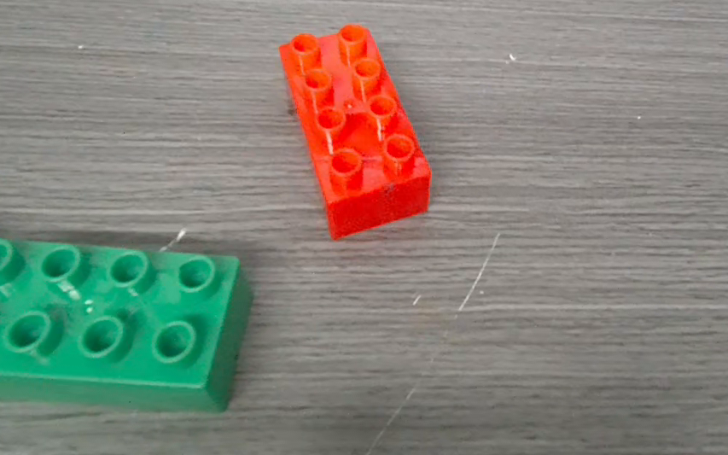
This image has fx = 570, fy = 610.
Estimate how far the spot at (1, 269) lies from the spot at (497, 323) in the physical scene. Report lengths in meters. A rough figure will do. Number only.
0.12

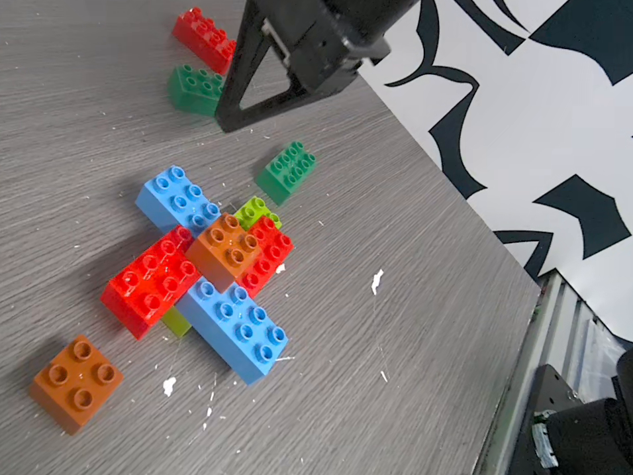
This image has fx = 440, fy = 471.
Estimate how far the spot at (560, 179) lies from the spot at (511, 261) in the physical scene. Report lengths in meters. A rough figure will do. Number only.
0.12

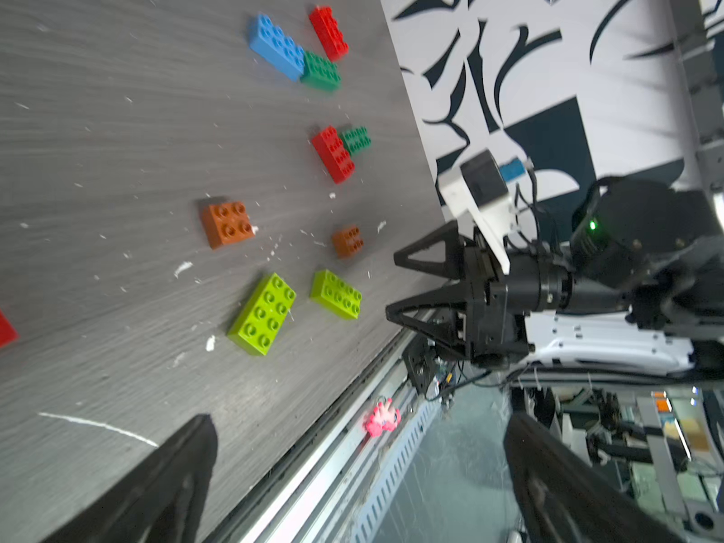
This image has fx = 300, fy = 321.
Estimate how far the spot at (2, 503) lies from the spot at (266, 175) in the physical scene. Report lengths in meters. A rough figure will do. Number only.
0.28

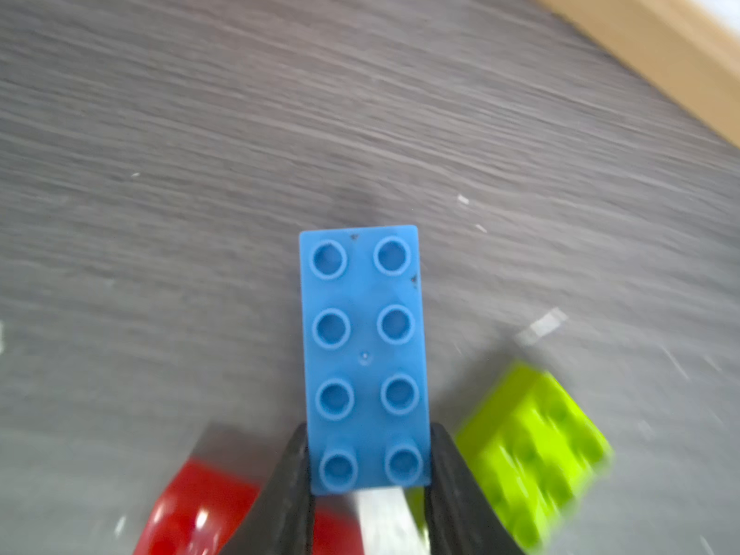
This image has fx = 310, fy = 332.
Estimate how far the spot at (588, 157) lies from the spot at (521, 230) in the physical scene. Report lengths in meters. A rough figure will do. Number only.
0.05

